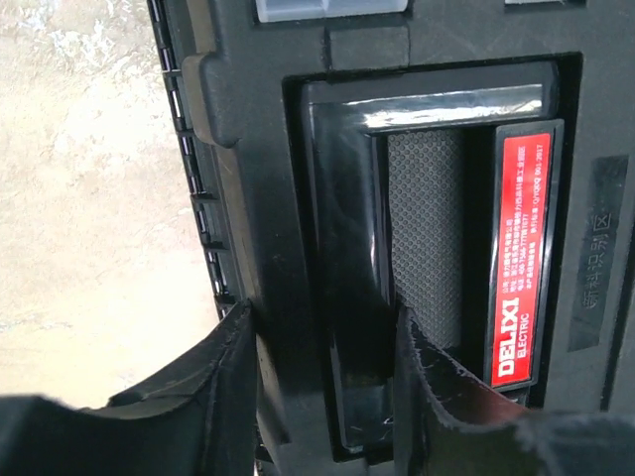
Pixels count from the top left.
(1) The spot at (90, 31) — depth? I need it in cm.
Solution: roughly 27.0 centimetres
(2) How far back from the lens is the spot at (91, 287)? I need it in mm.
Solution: roughly 327 millimetres
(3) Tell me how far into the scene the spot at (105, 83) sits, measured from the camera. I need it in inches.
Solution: roughly 11.1 inches
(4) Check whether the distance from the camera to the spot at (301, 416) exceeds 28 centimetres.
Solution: no
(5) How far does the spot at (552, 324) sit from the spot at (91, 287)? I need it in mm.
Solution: roughly 309 millimetres
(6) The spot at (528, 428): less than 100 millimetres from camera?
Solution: yes
